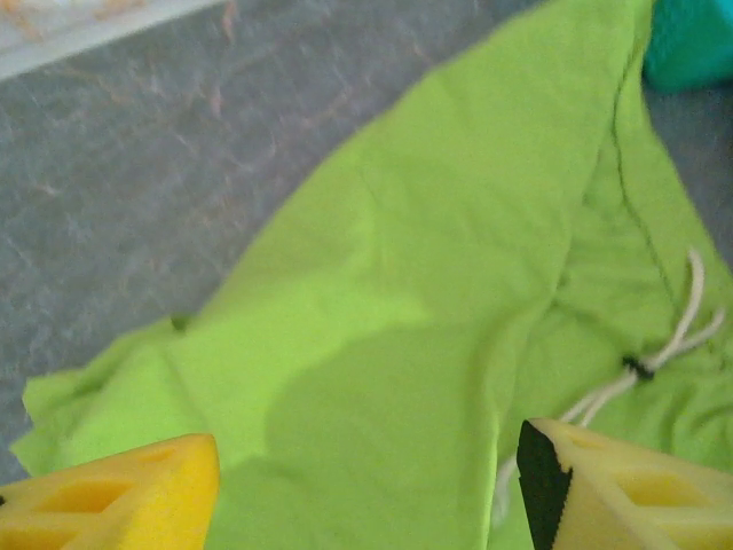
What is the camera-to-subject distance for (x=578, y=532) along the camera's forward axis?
0.068 m

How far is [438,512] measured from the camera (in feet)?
0.897

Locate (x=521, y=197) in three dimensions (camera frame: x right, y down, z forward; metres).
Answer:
(0.107, -0.052, 0.300)

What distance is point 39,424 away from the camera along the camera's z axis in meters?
0.274

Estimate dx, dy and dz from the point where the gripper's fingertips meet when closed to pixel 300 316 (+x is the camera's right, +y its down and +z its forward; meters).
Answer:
(-0.039, -0.009, 0.189)

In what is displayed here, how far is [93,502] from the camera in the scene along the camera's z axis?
0.238 ft

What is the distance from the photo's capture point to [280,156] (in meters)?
0.339

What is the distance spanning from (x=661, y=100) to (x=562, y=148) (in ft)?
0.460

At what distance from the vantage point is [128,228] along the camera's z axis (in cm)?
32.3

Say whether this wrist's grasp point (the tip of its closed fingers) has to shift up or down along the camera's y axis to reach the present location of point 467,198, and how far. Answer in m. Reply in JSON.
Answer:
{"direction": "up", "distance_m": 0.087}

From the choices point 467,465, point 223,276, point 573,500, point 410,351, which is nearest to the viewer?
point 573,500

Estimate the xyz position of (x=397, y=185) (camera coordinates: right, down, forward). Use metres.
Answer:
(0.026, -0.063, 0.311)

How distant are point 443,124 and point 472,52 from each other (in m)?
0.059

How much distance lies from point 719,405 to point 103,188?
449 millimetres

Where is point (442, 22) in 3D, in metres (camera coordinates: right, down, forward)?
(0.067, -0.209, 0.369)

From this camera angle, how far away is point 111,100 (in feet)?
1.124

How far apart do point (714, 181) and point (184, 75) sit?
1.389 feet

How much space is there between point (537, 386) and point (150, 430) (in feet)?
0.814

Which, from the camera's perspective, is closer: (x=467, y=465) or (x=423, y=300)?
(x=467, y=465)

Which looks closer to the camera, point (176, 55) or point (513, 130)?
point (513, 130)

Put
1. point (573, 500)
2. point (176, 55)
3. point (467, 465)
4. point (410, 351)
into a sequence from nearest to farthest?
point (573, 500) → point (467, 465) → point (410, 351) → point (176, 55)

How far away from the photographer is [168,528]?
7.2 centimetres

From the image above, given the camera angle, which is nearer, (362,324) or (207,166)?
(362,324)

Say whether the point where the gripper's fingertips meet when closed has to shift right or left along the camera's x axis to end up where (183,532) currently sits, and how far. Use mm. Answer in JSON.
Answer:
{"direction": "left", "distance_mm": 32}

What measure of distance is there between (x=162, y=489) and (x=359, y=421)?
23.0 cm

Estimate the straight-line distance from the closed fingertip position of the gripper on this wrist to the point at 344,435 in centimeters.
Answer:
20.7

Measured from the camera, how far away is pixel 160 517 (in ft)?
0.228
